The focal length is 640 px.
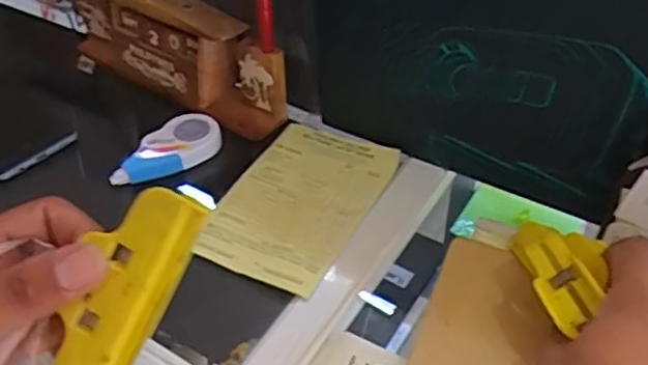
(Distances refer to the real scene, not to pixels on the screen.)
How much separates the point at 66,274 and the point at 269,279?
0.18 m

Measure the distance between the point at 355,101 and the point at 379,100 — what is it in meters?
0.02

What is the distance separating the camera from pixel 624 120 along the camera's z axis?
1.250 ft

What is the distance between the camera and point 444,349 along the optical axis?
374 millimetres

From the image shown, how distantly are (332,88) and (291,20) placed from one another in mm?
65

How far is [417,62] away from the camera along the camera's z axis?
43.2cm

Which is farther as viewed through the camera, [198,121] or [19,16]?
[19,16]

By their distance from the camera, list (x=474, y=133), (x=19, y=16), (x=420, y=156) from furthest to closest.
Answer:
1. (x=19, y=16)
2. (x=420, y=156)
3. (x=474, y=133)

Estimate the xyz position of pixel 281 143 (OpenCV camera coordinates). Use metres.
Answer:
(-0.035, -0.031, 0.517)

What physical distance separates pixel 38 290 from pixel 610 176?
1.096 ft

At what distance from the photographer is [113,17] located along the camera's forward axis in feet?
1.84

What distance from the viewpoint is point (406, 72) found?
445 millimetres

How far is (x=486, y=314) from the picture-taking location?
388mm

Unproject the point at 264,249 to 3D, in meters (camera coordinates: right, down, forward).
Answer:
(-0.041, 0.046, 0.440)

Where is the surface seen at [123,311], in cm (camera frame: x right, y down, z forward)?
(-8.2, 5.3, 26.1)

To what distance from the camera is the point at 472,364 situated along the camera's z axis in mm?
370

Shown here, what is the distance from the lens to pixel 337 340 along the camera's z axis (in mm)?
396

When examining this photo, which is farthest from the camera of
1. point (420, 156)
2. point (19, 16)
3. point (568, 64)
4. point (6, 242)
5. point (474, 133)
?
point (19, 16)

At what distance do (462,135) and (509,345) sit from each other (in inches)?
5.95

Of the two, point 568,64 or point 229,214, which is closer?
point 568,64

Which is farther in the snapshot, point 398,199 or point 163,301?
point 398,199

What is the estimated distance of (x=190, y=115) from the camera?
52.4 centimetres

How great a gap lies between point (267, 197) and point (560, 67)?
22.1 centimetres
